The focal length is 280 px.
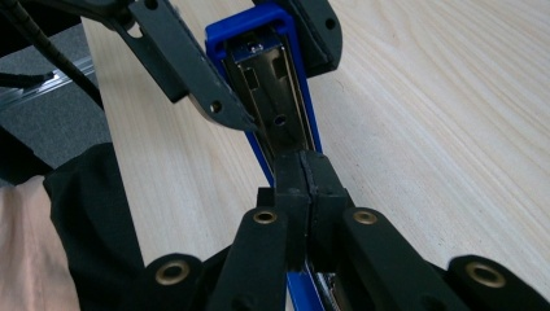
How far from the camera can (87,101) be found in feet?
3.399

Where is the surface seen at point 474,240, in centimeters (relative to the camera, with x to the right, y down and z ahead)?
(11.6, 5.0, 16.3)

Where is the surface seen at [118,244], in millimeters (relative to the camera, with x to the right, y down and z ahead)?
(-122, 70, 219)

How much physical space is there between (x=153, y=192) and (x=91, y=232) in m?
0.067

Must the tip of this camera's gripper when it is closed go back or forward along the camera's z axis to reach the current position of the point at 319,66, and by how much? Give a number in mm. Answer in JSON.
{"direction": "back", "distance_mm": 27}

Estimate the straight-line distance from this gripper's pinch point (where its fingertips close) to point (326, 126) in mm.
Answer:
101

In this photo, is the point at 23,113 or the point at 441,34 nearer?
the point at 441,34

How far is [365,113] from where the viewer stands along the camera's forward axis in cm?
20.5

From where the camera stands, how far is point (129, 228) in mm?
221

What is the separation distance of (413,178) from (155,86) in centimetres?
21.3

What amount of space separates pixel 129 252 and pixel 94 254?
2.3 cm

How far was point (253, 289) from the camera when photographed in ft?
0.148

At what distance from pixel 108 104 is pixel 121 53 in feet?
0.186

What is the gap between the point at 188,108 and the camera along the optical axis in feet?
0.744

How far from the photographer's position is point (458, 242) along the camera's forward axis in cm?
16.3

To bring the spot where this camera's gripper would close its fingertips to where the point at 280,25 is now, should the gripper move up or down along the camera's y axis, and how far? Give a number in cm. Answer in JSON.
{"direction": "up", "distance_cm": 4.3}

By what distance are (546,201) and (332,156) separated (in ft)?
0.417

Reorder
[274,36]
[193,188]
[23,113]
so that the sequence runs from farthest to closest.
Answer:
[23,113]
[193,188]
[274,36]

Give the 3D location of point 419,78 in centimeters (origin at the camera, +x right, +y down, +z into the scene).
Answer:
(10.9, -5.8, 21.2)

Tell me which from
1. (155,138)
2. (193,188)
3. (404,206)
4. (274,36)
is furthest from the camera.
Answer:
(155,138)

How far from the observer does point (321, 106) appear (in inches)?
8.34

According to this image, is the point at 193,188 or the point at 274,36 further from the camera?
the point at 193,188

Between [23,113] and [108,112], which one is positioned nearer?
[108,112]

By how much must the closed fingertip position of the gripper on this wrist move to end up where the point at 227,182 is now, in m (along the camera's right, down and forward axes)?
(-0.041, 0.012, 0.084)

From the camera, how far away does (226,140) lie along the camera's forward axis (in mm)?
210

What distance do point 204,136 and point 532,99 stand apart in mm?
233

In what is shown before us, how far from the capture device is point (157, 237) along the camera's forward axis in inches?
7.33
